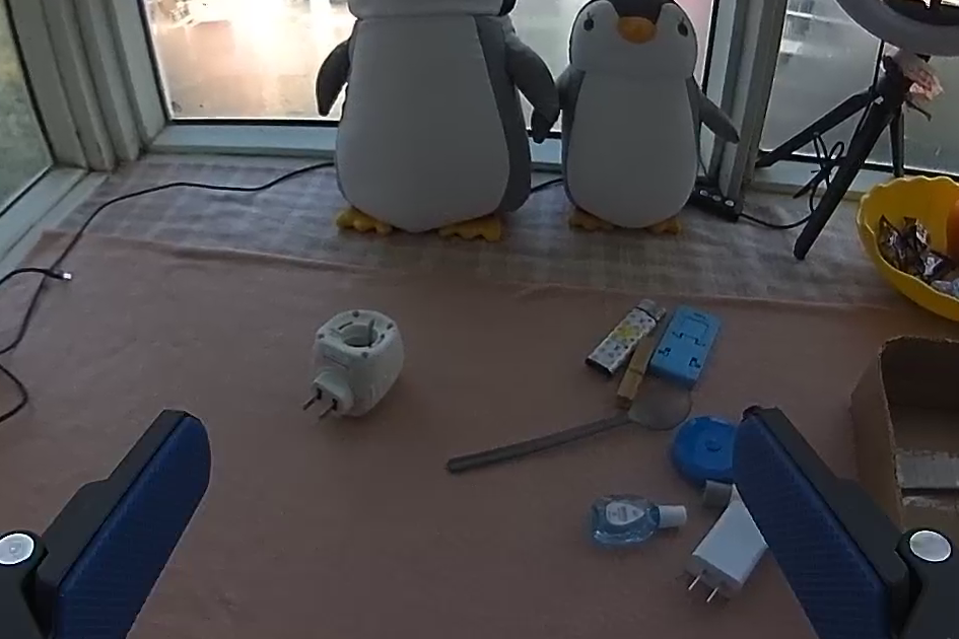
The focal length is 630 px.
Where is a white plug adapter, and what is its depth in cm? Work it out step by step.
Pixel: (357, 358)
Edges: (312, 359), (402, 367)
Span in the image = sqrt((402 - 312)^2 + (367 - 359)^2) = 90 px
Real span ≈ 5.9 cm
Distance from the camera = focal length * real span / span in the image = 630 * 5.9 / 90 = 41.3 cm
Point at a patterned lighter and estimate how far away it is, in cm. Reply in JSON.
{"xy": [621, 339], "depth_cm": 44.1}
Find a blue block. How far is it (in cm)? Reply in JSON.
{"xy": [684, 344], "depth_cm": 43.8}
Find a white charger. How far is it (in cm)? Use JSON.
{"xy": [723, 556], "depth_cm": 28.8}
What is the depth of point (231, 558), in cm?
31.4
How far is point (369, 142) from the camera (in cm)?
52.7
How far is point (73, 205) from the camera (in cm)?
62.3
